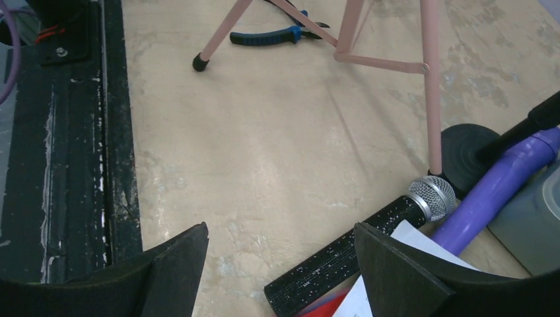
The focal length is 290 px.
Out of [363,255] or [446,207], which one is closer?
[363,255]

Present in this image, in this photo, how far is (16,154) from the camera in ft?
1.18

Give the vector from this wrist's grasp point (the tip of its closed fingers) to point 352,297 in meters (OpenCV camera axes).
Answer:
(0.070, 0.100, 0.140)

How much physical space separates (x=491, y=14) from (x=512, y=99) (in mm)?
176

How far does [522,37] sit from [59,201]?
0.71m

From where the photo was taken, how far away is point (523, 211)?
0.27 metres

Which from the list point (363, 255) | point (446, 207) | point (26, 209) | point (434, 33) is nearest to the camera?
point (363, 255)

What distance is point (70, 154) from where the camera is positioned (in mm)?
364

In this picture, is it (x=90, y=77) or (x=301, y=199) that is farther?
(x=90, y=77)

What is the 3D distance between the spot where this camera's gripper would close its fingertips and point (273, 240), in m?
0.19

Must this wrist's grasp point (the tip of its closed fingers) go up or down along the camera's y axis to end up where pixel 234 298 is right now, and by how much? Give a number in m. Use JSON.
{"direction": "down", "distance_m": 0.110}

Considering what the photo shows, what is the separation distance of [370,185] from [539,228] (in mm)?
163

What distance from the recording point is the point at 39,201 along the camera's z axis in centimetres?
33.7

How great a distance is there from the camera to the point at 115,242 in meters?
0.33

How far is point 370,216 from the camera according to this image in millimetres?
319

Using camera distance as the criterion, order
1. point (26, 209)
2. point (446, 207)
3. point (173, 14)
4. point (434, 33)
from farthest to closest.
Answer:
point (173, 14)
point (26, 209)
point (446, 207)
point (434, 33)

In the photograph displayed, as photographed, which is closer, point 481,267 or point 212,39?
point 481,267

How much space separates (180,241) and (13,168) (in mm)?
384

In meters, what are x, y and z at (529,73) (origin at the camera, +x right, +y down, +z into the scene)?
(0.373, -0.135, 0.433)

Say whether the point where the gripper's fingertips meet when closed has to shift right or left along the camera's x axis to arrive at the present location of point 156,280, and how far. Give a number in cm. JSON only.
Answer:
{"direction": "left", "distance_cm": 3.7}

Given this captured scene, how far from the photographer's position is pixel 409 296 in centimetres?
8.5

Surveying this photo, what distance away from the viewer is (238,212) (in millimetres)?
343

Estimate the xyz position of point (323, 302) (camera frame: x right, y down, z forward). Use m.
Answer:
(0.040, 0.145, 0.296)

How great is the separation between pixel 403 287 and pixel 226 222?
27.3cm

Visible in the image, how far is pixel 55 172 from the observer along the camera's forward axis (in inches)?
13.90

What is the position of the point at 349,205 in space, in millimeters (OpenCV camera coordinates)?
(78, 53, 347)

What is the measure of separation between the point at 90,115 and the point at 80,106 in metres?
0.02
